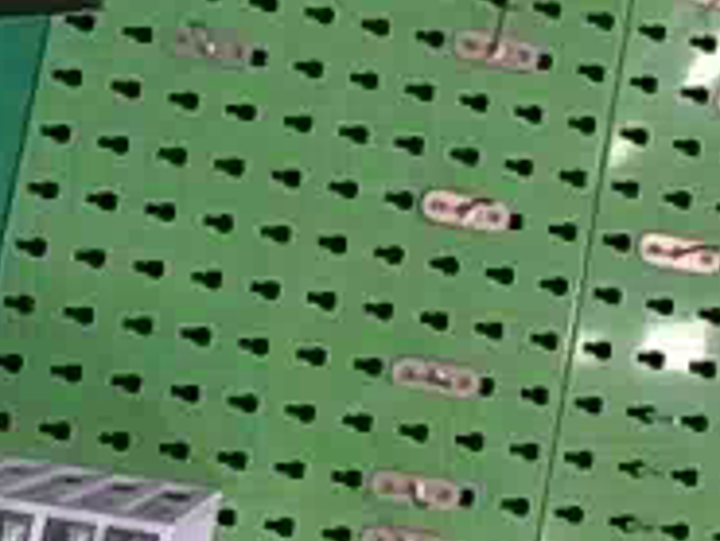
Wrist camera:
Input: camera to the surface at column 706, row 449 distance pls
(Unit: cm) A rough figure will do. Digits only.
Output: 72
Input: What's the distance from my viewpoint to the surface at column 360, row 169, in cm? A rough figure will do. Digits only.
Output: 76
Input: So how far away from us is the surface at column 110, row 192 in this picture, in cm? A rough figure will do. Digits only.
Output: 79
Input: What's the depth of the surface at column 496, row 402 in this frame, in cm? A rough figure will do. Digits only.
Output: 73
Input: What's the z-distance of the surface at column 352, row 500 from the camera, in cm? A rough figure will do. Digits only.
Output: 74
